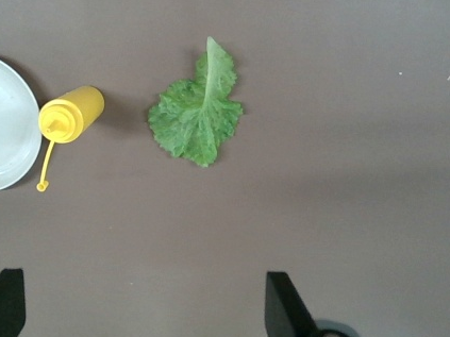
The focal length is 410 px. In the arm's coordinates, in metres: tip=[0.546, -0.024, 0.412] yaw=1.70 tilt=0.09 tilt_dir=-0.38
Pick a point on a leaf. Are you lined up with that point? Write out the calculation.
Leaf: pixel (193, 118)
Spot straight below the gripper: (177, 119)
Error right in the image ≈ 0.020 m
Error up in the image ≈ 0.001 m
Image right, in the arm's axes = (cos(yaw), sin(yaw)) = (cos(1.70), sin(1.70)) = (-0.129, 0.992)
Image up, in the arm's axes = (-sin(yaw), cos(yaw)) = (-0.992, -0.129)
Move = error right × image right + error up × image up = 0.020 × (-0.129, 0.992) + 0.001 × (-0.992, -0.129) = (-0.004, 0.020) m
Target = tip + move = (0.546, -0.024) + (-0.004, 0.020) = (0.542, -0.004) m
Distance to move = √((-0.004)² + 0.020²) = 0.02040 m
Lined up (within 0.02 m)? 0.02040 ≥ 0.02, so no
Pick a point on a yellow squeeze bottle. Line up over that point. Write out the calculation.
Yellow squeeze bottle: pixel (68, 114)
Spot straight below the gripper: (177, 119)
Error right in the image ≈ -0.106 m
Error up in the image ≈ 0.028 m
Image right, in the arm's axes = (cos(yaw), sin(yaw)) = (cos(1.70), sin(1.70)) = (-0.129, 0.992)
Image up, in the arm's axes = (-sin(yaw), cos(yaw)) = (-0.992, -0.129)
Move = error right × image right + error up × image up = -0.106 × (-0.129, 0.992) + 0.028 × (-0.992, -0.129) = (-0.014, -0.109) m
Target = tip + move = (0.546, -0.024) + (-0.014, -0.109) = (0.532, -0.133) m
Distance to move = √((-0.014)² + (-0.109)²) = 0.110 m
Lined up before moving (within 0.02 m)? 0.110 ≥ 0.02, so no
